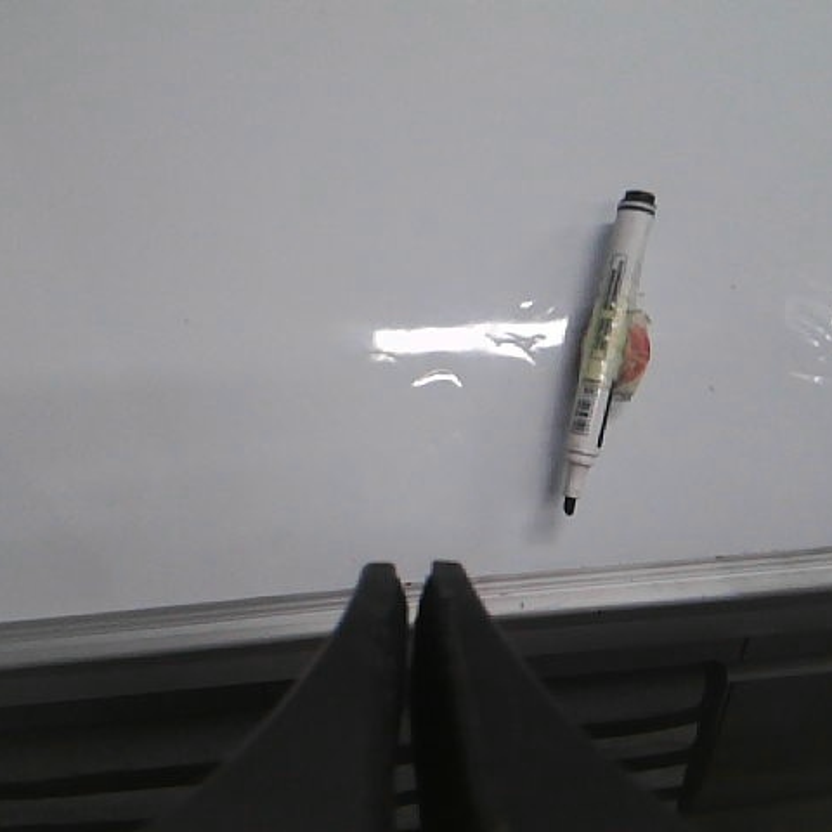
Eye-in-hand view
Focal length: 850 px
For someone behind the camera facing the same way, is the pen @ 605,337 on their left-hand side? no
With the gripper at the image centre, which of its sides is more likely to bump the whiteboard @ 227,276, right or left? left
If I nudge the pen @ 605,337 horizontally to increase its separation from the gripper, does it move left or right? right
